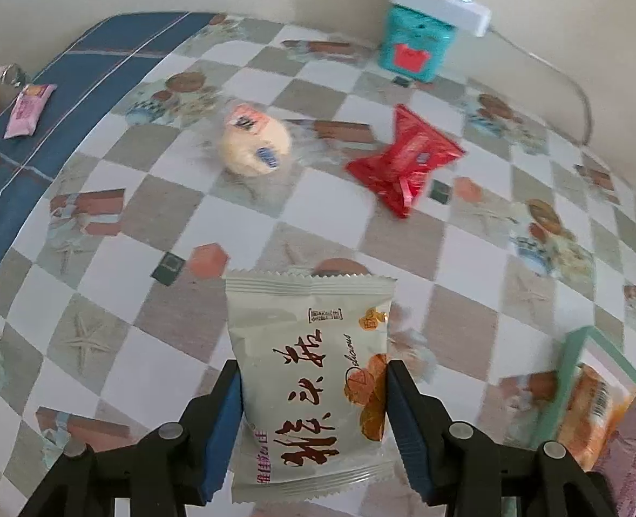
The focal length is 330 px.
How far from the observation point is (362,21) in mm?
375

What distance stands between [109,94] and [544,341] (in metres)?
0.541

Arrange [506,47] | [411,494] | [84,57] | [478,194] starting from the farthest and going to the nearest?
[84,57] > [506,47] > [478,194] > [411,494]

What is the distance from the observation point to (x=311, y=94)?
33.0 centimetres

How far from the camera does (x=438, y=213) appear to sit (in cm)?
27.9

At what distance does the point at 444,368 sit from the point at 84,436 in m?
0.274

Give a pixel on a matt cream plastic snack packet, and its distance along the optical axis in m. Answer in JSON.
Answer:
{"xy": [311, 388], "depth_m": 0.105}

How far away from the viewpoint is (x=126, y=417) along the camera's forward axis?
0.184 meters

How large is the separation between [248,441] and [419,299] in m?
0.178

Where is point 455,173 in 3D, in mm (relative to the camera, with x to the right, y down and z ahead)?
(136, -86, 302)

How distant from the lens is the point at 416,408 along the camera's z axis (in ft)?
0.269

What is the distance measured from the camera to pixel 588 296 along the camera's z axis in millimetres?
263

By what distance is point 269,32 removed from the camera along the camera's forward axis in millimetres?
384

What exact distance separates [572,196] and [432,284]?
258 millimetres

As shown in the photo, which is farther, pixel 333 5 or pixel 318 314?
pixel 333 5

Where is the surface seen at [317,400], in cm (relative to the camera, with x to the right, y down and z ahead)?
(0.0, 4.7, 10.4)

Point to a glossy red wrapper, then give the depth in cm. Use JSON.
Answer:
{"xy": [405, 160], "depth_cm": 24.8}

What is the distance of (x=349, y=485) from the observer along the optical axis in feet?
0.325

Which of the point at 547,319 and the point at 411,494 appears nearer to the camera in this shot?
the point at 411,494
